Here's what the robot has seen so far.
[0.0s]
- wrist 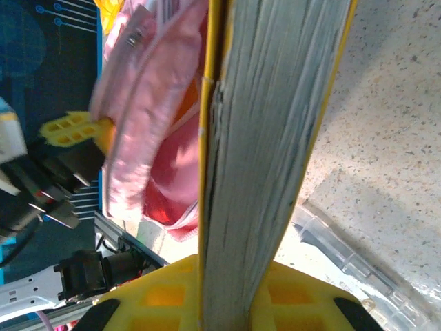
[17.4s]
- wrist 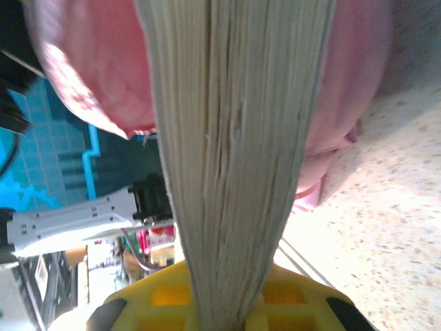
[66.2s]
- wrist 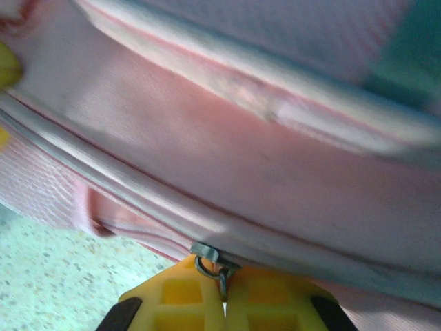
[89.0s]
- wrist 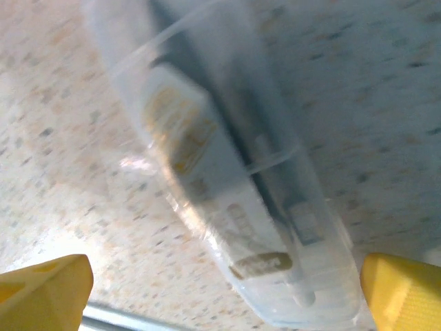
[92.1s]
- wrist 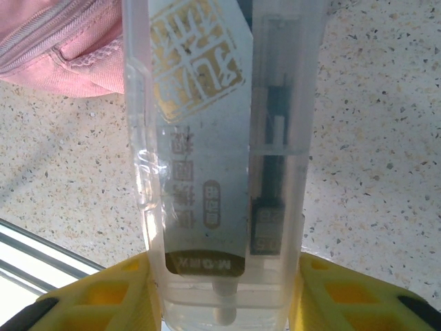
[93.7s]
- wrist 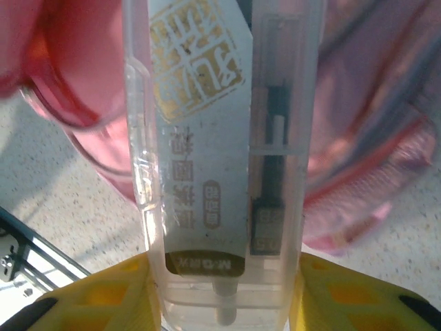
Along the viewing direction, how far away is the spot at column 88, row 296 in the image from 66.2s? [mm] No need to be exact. 187mm
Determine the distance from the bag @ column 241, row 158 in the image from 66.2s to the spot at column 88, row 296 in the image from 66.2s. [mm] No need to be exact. 177mm
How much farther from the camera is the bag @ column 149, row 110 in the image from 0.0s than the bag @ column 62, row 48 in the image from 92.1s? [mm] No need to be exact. 78mm
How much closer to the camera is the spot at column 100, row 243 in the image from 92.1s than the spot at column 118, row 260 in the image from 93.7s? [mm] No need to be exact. 67mm
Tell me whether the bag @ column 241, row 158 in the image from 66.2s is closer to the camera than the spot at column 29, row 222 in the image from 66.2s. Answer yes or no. Yes
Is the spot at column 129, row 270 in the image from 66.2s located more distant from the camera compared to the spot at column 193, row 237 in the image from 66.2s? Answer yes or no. Yes
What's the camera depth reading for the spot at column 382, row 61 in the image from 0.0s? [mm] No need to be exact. 209mm
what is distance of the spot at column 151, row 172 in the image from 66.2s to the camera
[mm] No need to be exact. 76mm
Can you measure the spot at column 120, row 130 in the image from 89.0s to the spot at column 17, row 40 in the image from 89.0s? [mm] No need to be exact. 51mm
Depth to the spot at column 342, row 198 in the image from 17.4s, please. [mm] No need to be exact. 251mm
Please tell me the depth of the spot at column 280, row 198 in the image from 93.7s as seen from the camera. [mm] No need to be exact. 66mm
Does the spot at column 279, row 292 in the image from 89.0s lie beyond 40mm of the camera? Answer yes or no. Yes
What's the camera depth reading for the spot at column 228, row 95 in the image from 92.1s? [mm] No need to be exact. 61mm
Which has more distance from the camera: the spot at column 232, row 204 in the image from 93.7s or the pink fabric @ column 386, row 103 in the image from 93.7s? The pink fabric @ column 386, row 103 in the image from 93.7s
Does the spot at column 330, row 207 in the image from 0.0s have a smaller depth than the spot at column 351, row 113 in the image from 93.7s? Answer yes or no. No
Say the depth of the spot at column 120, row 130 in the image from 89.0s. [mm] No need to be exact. 104mm
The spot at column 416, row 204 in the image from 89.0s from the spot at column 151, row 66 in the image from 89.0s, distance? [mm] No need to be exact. 96mm
